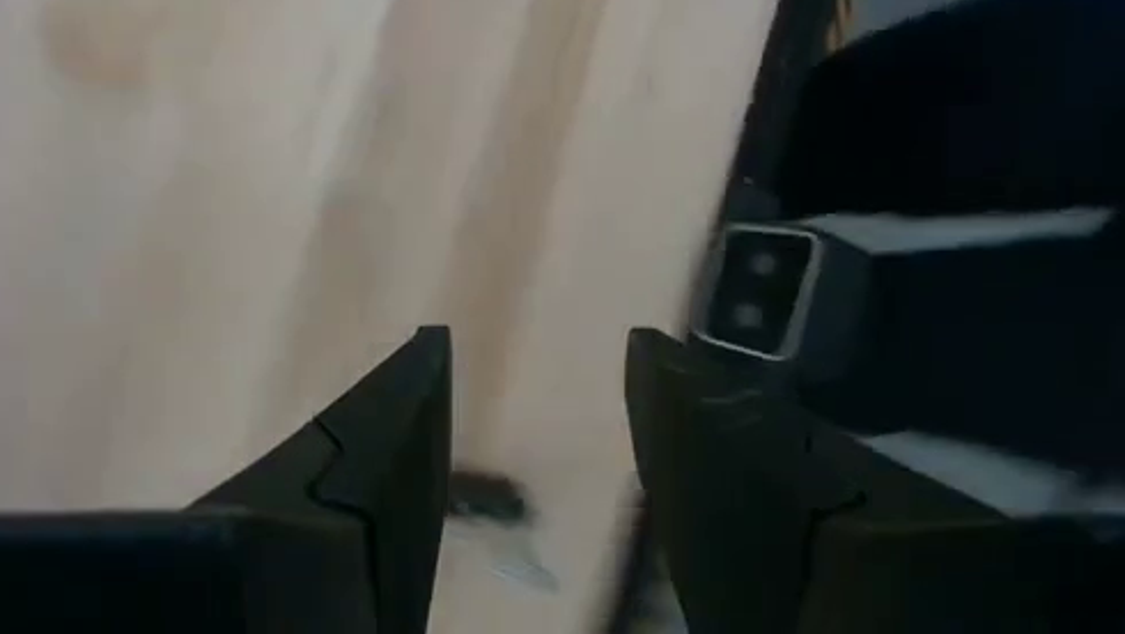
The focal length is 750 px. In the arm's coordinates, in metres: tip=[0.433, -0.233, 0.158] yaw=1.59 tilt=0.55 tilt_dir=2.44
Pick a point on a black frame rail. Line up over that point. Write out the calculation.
Black frame rail: at (795, 83)
Going straight down, the gripper lands at: (340, 313)
Offset right in the image: about 0.180 m
Offset up in the image: about 0.090 m
Image right, in the arm's axes = (cos(yaw), sin(yaw)) = (cos(1.59), sin(1.59)) = (-0.019, 1.000)
Image up, in the arm's axes = (-sin(yaw), cos(yaw)) = (-1.000, -0.019)
Move = offset right * image right + offset up * image up = 0.180 * (-0.019, 1.000) + 0.090 * (-1.000, -0.019) = (-0.093, 0.178) m
New position = tip + move = (0.433, -0.233) + (-0.093, 0.178) = (0.340, -0.055) m
Length of the move = sqrt((-0.093)^2 + 0.178^2) = 0.201 m
Lined up already (within 0.02 m)? 0.201 >= 0.02, so no
